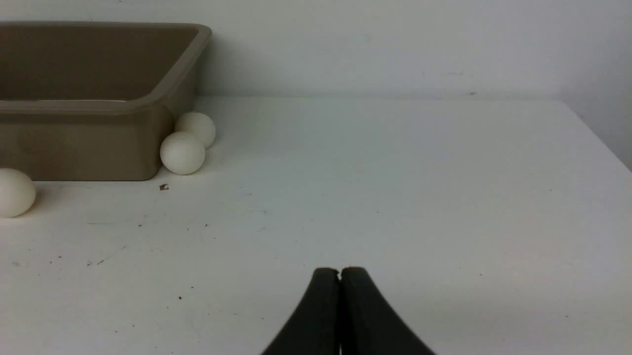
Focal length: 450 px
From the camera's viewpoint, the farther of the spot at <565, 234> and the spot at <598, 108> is the spot at <598, 108>.
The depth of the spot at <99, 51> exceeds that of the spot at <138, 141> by 14 centimeters.
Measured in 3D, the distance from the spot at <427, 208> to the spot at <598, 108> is 37 centimeters.
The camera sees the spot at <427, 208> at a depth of 40 centimeters.
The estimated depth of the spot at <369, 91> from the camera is 59 centimeters.
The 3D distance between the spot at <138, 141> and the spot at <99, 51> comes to 21 centimeters.
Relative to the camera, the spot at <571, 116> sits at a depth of 55 centimeters.
